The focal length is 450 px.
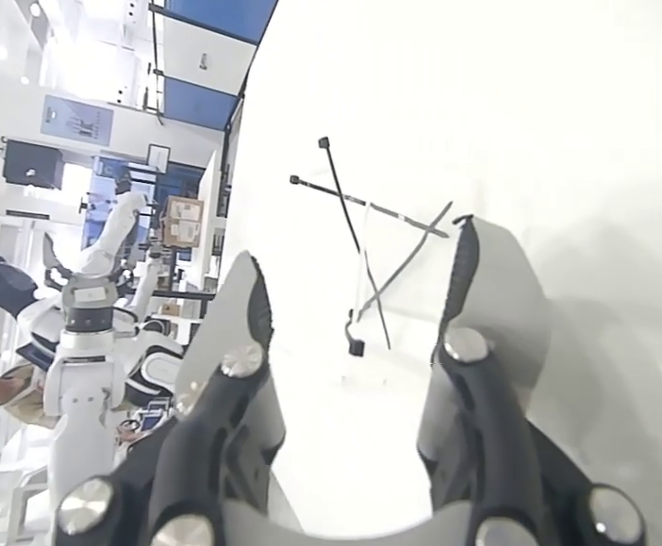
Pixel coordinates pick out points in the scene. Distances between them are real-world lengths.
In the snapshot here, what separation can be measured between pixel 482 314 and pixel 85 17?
7247 millimetres

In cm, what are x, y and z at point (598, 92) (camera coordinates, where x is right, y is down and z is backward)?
(7.6, -5.1, -11.3)

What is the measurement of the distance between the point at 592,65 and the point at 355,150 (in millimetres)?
171

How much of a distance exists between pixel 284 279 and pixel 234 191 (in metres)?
0.451

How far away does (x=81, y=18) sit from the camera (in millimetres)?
5728

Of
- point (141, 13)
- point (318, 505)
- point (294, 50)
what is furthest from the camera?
point (141, 13)

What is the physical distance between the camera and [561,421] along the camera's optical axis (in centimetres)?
11.3

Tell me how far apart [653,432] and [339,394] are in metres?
0.177

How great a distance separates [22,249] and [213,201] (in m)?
6.030

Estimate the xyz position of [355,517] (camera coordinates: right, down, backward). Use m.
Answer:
(0.014, 0.122, -0.214)

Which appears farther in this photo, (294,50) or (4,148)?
(4,148)

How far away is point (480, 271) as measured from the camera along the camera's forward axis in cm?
8.8

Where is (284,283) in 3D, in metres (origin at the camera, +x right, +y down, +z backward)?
(-0.039, 0.009, -0.398)

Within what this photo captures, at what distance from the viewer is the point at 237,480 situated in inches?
2.93

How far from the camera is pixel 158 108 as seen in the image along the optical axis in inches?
222.54

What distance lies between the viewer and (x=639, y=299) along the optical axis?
9.7 centimetres

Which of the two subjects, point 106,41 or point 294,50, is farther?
point 106,41

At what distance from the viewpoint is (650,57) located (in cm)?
10.0

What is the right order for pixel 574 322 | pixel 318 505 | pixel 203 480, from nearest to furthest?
pixel 203 480
pixel 574 322
pixel 318 505

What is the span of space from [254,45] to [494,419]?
4.616m

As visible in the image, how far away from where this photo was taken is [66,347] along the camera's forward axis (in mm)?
671

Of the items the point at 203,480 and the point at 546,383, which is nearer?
the point at 203,480

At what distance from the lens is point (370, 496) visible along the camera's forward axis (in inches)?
7.96
